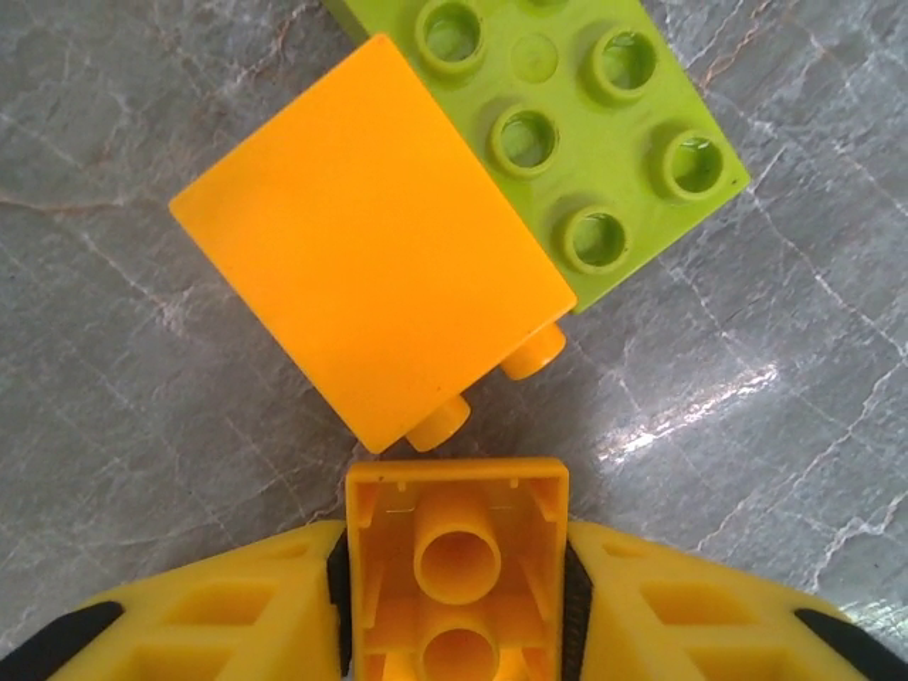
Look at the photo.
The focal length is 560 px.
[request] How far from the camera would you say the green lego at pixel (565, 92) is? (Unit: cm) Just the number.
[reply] 7.4
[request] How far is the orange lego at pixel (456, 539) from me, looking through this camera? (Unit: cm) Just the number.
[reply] 8.6
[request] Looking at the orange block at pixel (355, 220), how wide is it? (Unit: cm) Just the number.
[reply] 3.8
